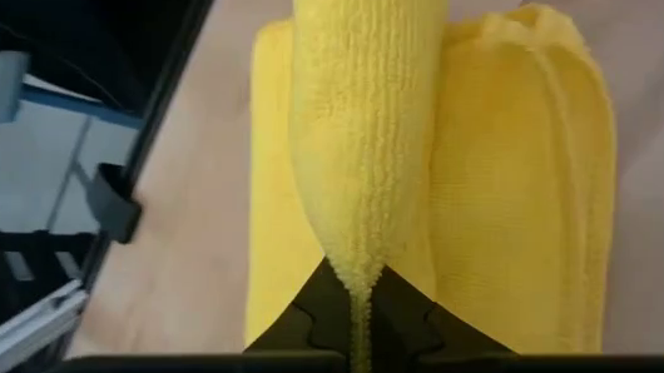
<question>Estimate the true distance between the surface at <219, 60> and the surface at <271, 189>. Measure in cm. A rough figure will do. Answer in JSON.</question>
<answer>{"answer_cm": 10}</answer>
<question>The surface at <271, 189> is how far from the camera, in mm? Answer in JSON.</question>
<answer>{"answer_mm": 144}</answer>
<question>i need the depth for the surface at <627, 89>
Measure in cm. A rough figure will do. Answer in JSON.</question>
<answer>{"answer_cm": 11}</answer>
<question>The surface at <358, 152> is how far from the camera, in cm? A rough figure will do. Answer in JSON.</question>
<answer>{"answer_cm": 9}</answer>
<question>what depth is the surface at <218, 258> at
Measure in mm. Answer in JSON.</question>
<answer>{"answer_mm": 194}</answer>
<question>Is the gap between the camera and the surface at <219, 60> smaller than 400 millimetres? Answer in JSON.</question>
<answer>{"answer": true}</answer>
